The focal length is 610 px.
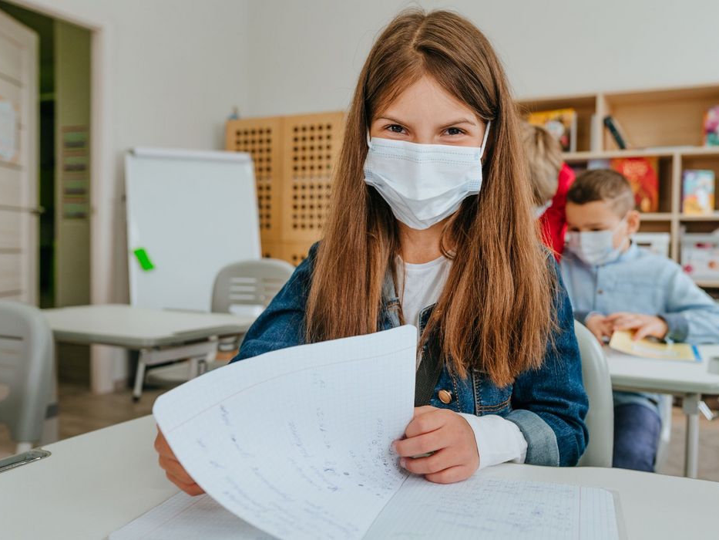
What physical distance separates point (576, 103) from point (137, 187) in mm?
2758

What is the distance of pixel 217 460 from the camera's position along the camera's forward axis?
0.47 metres

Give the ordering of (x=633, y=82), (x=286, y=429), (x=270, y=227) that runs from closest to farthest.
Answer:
(x=286, y=429) → (x=633, y=82) → (x=270, y=227)

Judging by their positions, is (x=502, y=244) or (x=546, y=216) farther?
(x=546, y=216)

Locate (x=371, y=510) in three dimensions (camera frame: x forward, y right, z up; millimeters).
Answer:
(513, 11, -203)

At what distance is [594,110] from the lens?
3669 mm

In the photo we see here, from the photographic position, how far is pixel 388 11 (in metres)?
4.44

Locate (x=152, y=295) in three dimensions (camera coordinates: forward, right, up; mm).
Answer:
(3854, -1277, -160)

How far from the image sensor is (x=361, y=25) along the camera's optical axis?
451 centimetres

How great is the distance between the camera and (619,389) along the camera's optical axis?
1373 millimetres

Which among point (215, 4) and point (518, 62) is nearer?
point (518, 62)

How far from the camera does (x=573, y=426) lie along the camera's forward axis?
774 mm

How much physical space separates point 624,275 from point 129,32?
3.53 metres

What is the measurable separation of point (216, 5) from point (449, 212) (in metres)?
4.48

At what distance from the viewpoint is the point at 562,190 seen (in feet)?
6.83

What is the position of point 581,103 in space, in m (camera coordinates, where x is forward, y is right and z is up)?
(3.62, 1.36, 1.01)

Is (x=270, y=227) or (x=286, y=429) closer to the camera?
(x=286, y=429)

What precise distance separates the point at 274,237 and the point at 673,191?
2.66 m

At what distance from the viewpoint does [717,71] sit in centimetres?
339

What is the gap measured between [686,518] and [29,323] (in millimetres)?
1499

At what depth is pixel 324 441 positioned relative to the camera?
0.54 m

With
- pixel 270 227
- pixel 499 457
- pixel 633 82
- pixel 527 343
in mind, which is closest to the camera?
pixel 499 457

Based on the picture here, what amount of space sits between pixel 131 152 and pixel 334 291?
3.41 m
